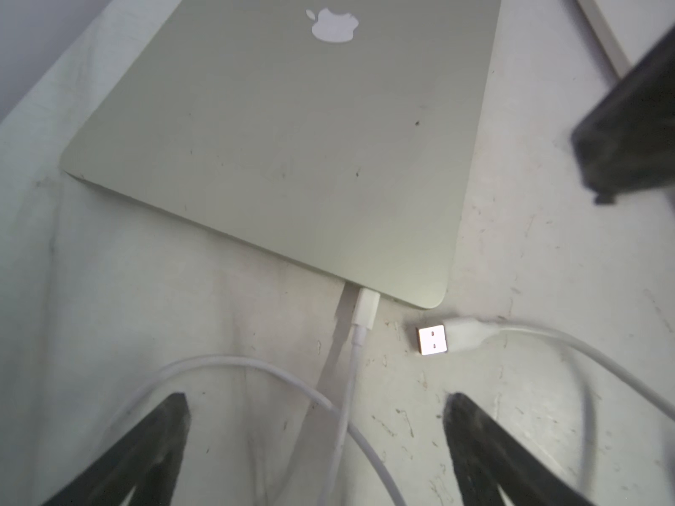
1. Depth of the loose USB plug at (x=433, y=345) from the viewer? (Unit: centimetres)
14.2 cm or so.
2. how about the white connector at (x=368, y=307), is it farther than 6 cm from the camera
yep
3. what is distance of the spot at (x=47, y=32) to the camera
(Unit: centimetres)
Maybe 19.0 cm.
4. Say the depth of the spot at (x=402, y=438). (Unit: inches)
5.1 in.
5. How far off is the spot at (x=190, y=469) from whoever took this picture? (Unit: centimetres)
The depth is 11.9 cm.
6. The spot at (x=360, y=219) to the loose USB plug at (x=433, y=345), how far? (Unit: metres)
About 0.070 m apart.
